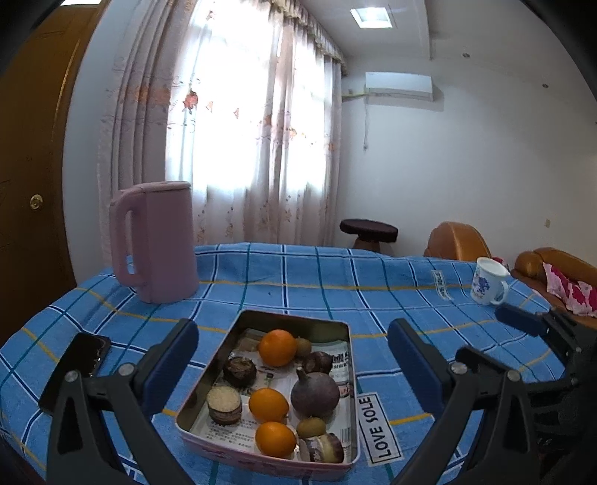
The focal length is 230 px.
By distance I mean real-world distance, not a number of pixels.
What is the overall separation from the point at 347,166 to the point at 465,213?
4.949 ft

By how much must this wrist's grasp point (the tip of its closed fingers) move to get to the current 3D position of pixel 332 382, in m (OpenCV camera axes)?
(0.039, 0.088, 0.062)

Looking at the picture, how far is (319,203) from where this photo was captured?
224.1cm

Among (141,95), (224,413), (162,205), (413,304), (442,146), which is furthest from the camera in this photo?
(442,146)

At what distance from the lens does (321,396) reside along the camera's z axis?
0.179 metres

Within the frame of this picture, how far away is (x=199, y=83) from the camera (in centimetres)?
82.1

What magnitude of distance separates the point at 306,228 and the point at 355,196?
0.806 metres

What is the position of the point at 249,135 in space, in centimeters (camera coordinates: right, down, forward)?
(-26.2, -74.8, 126.6)

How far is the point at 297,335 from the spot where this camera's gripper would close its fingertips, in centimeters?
19.4

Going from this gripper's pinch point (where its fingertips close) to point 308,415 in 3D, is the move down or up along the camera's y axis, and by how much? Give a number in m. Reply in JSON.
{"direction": "down", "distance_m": 0.118}

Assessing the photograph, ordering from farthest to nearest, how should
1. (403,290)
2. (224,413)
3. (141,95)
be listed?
(141,95)
(403,290)
(224,413)

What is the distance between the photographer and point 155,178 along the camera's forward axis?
0.831 meters

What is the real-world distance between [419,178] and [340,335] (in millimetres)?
2496

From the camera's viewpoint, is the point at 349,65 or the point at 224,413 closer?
the point at 224,413

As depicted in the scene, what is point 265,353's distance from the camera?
0.817ft

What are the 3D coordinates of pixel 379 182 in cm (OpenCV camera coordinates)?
(101.2, -83.1, 239.9)

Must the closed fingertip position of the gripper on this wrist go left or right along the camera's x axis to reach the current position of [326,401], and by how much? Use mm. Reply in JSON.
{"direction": "right", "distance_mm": 32}

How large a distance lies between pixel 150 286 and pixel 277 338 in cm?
25.6

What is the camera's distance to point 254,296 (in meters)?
0.426

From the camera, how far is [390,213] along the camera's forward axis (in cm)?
241.7

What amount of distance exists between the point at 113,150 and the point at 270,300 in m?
0.821

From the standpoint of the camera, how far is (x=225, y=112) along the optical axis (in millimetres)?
1052

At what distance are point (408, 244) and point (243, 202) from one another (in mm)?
1928

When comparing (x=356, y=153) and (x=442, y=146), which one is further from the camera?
(x=356, y=153)

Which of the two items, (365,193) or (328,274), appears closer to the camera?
(328,274)

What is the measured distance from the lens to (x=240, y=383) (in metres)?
0.219

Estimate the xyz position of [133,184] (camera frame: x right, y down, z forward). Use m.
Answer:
(-0.649, -0.290, 0.739)
